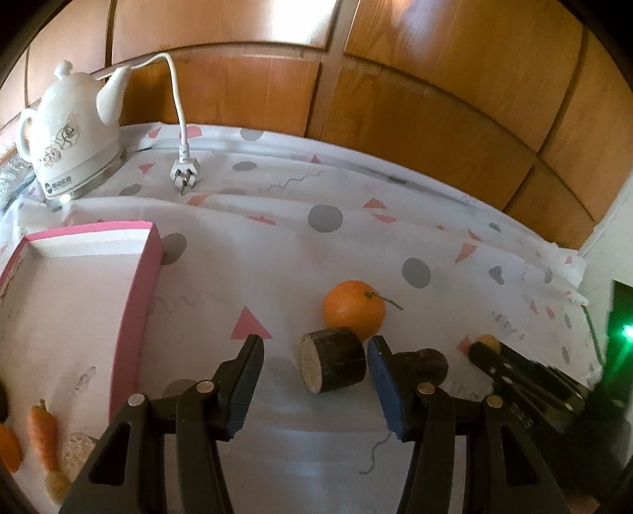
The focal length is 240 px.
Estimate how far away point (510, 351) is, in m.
0.16
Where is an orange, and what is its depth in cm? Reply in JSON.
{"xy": [355, 306], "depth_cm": 14.5}
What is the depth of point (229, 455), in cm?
9.6
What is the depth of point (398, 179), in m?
0.32
